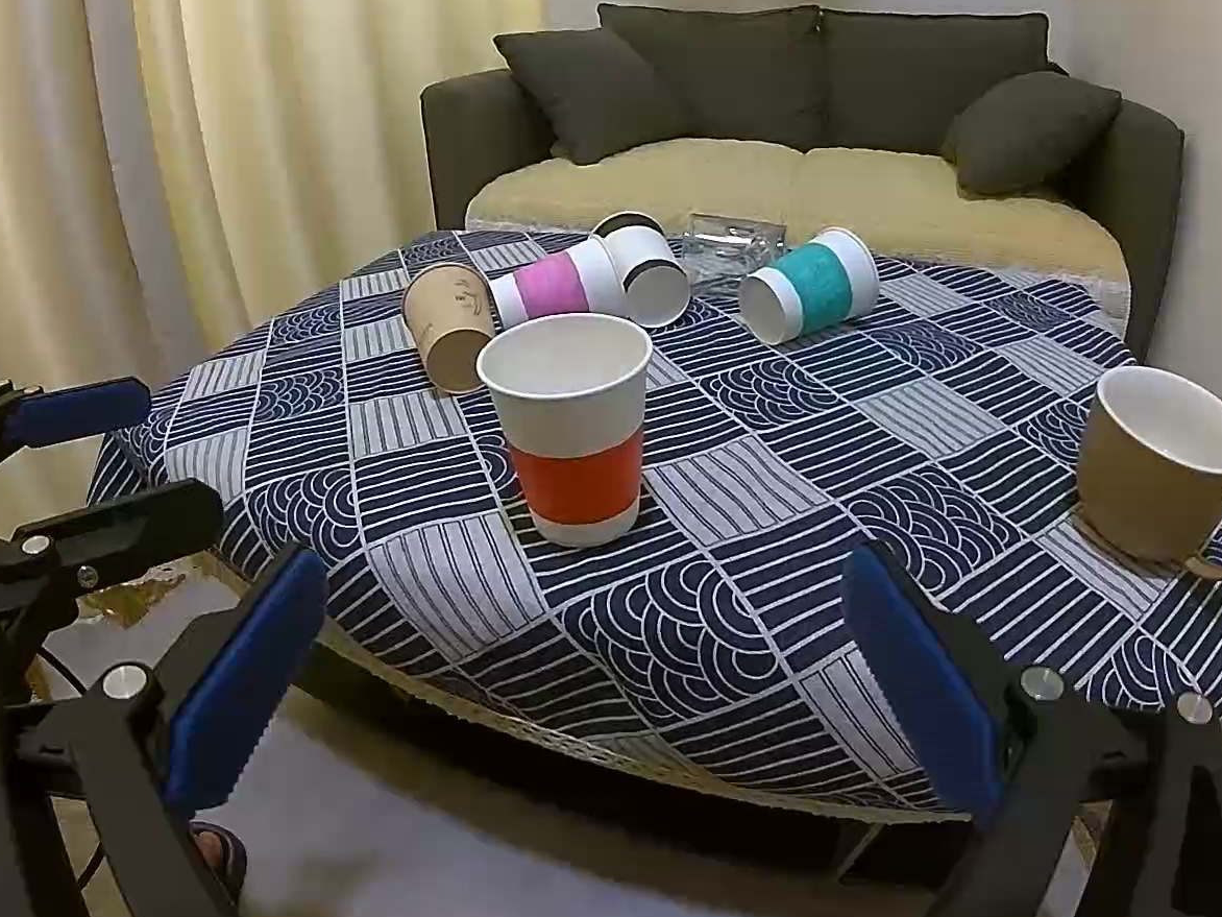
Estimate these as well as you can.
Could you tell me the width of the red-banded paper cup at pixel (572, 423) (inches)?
2.4 in

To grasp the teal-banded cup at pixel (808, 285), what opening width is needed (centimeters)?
6.2 cm

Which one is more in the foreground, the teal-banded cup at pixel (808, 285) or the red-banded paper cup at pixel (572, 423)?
the red-banded paper cup

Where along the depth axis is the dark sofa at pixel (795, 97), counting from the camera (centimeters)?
127.7 cm

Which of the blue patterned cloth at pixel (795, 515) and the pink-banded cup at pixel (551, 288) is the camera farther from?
the pink-banded cup

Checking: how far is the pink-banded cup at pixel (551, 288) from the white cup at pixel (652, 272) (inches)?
3.0 in

